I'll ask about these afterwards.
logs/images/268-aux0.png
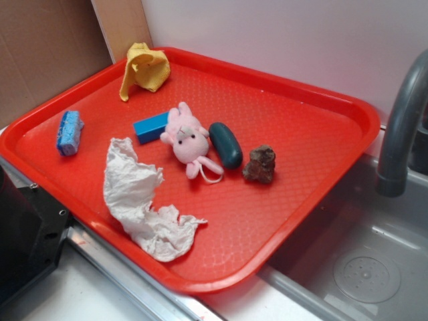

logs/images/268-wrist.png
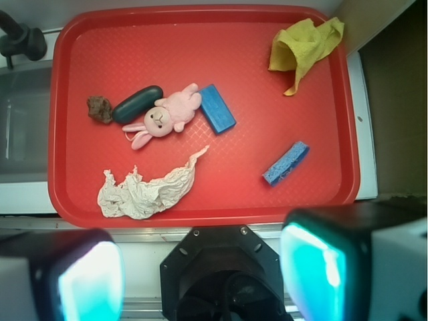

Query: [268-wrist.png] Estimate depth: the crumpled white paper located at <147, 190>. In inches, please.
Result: 11 inches
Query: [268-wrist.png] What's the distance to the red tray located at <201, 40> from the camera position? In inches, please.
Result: 12 inches
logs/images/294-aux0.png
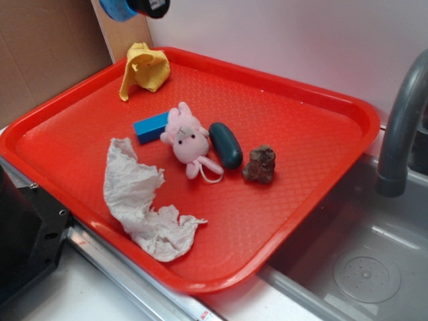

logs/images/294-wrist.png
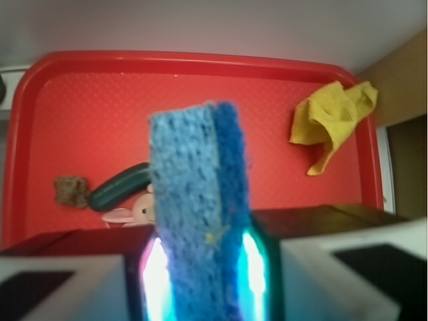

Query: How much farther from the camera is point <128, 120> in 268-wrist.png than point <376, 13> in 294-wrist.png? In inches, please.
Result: 4 inches
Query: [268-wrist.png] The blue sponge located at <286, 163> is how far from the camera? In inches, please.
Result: 11 inches
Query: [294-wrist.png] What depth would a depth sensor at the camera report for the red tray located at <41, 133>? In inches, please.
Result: 9 inches
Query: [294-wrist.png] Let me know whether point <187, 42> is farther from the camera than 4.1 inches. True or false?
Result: true
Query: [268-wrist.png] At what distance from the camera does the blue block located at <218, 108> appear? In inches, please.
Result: 11 inches
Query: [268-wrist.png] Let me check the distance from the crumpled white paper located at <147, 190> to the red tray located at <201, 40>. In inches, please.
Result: 9 inches
